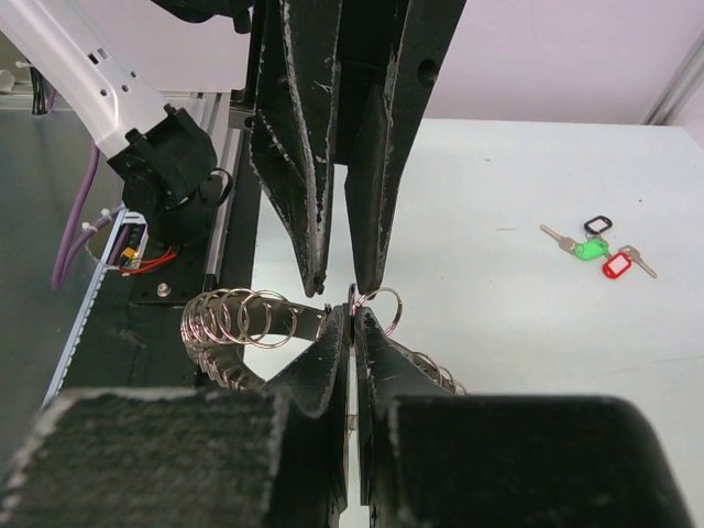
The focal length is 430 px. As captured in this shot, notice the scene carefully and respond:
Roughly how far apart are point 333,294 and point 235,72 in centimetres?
42.8

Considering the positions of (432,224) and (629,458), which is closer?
(629,458)

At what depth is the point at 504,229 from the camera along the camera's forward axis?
547mm

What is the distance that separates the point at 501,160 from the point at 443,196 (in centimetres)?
12.9

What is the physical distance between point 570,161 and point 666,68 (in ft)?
0.831

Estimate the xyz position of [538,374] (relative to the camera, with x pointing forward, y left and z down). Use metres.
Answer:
(0.426, -0.180, 0.107)

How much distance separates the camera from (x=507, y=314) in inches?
18.45

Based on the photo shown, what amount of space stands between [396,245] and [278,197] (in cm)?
35.3

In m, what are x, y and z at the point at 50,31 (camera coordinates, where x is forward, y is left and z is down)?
(0.332, 0.239, -0.183)

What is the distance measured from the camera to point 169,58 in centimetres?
65.4

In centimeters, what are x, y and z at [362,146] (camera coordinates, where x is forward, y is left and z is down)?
(17.1, -0.2, -4.8)

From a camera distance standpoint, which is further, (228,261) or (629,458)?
(228,261)

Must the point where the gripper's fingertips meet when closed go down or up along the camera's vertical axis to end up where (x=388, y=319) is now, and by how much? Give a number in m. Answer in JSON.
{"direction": "down", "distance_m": 0.039}

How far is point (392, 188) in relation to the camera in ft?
0.496

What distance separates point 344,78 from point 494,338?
1.142ft

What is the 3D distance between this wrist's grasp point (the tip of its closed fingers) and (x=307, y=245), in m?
0.029

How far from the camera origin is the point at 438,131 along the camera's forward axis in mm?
672

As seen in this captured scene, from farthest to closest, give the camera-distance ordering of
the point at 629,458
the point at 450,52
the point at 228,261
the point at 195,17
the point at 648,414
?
1. the point at 450,52
2. the point at 228,261
3. the point at 648,414
4. the point at 195,17
5. the point at 629,458

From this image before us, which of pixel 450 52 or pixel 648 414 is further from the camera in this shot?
pixel 450 52

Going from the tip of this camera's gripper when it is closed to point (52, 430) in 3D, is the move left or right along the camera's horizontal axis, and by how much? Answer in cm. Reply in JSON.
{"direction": "left", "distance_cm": 2.2}

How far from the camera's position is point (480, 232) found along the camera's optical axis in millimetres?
542

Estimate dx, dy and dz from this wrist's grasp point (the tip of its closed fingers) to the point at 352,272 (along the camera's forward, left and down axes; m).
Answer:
(0.339, 0.004, -0.010)

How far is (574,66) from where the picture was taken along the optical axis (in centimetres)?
69.0

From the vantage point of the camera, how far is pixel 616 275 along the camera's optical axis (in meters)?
0.509

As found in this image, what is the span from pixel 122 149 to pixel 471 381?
15.16 inches

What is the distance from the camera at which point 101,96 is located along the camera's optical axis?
0.356 meters

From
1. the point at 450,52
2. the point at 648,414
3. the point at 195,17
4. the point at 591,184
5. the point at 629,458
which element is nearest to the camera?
the point at 629,458
